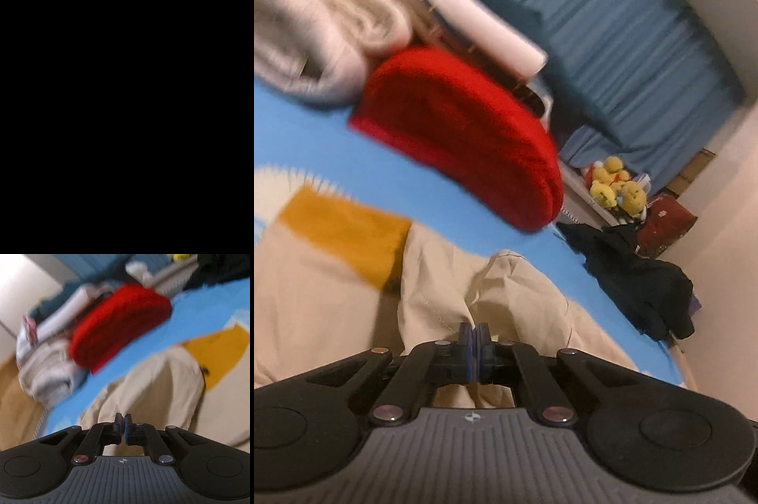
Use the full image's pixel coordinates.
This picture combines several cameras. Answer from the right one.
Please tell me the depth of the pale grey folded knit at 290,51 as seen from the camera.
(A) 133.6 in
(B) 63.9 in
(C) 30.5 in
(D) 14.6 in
(D) 14.6 in
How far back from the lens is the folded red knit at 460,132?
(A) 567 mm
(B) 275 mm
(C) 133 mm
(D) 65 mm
(A) 567 mm
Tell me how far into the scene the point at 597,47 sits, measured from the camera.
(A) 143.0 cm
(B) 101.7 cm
(A) 143.0 cm
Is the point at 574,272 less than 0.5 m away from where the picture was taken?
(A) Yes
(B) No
(B) No
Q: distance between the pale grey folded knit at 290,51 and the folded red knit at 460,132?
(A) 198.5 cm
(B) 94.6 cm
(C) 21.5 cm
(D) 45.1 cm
(D) 45.1 cm
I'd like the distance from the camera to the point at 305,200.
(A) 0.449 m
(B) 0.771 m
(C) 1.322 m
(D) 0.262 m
(D) 0.262 m
